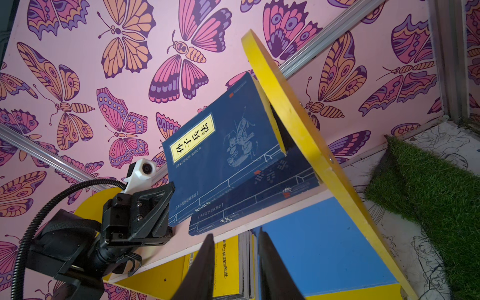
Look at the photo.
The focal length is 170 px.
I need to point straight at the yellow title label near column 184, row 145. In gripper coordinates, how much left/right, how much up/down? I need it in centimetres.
Left 8.4 centimetres; down 2.9 centimetres
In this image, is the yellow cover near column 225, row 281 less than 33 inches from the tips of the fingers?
Yes
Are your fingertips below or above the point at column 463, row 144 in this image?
Below
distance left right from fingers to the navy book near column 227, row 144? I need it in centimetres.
Left 1.2 centimetres
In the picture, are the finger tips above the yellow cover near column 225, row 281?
Yes
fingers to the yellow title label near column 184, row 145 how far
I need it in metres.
Approximately 0.197 metres
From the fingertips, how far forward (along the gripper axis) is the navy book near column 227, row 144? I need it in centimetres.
Approximately 12.4 centimetres
